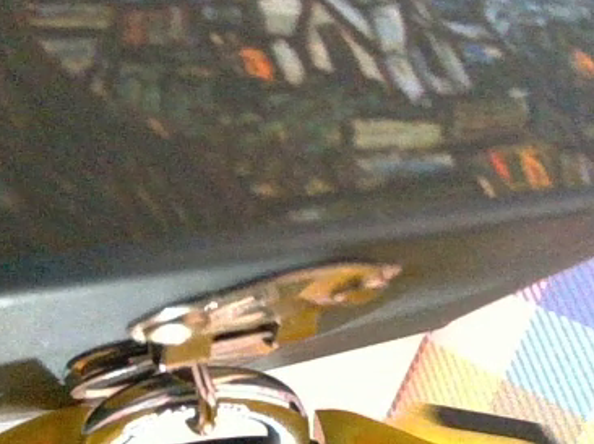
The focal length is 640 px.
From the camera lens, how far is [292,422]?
0.250ft

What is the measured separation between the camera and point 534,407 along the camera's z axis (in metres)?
0.72

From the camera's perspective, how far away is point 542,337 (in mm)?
738

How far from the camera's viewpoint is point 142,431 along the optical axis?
0.07m

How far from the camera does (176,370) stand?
7.4 centimetres

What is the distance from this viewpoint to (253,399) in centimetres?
7.5

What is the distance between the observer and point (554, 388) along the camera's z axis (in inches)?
28.42

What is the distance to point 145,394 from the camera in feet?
0.24
